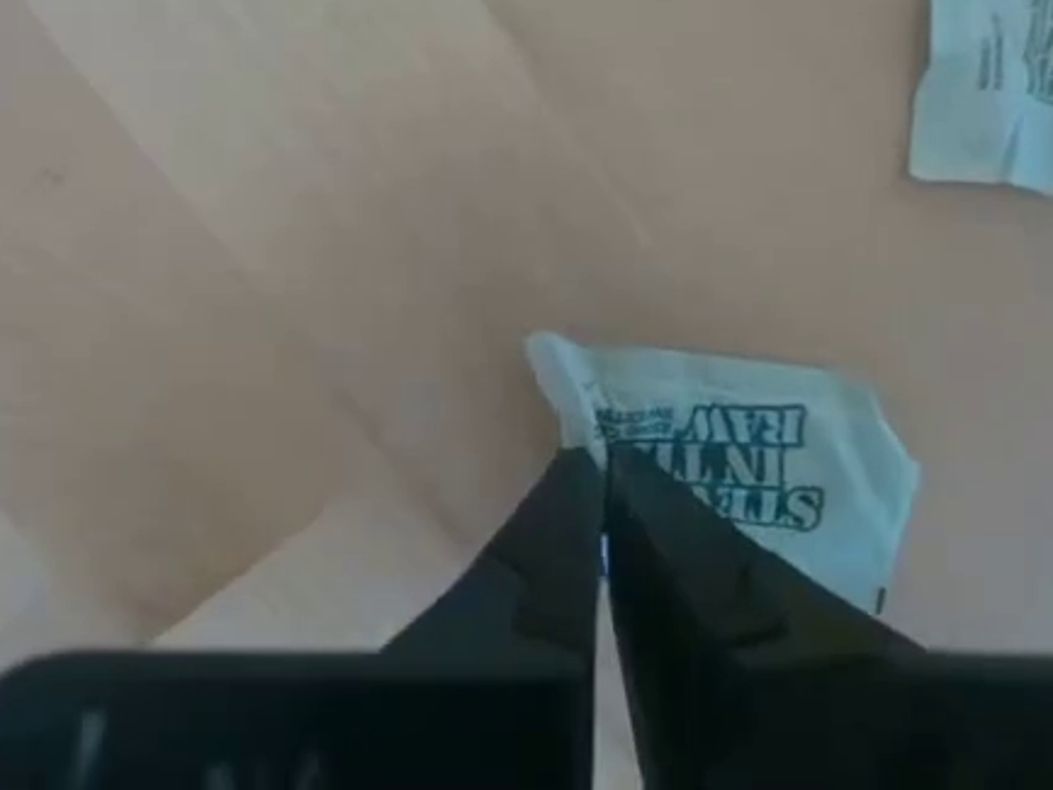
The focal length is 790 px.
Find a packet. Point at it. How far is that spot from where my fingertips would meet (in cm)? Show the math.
Where the fingertips would meet: pixel (593, 486), depth ≈ 10.9 cm
Packet: pixel (774, 463), depth ≈ 10.5 cm
Ahead = object depth - fingertip depth = 10.5 - 10.9 = -0.4 cm
Right of the fingertips ≈ 2.4 cm
Down from the fingertips ≈ -0.4 cm
Distance = √(ahead² + right² + down²) = √((-0.4)² + 2.4² + (-0.4)²) = 2.5 cm
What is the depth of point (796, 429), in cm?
10.4
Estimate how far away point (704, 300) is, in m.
0.103
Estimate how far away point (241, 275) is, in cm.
10.0
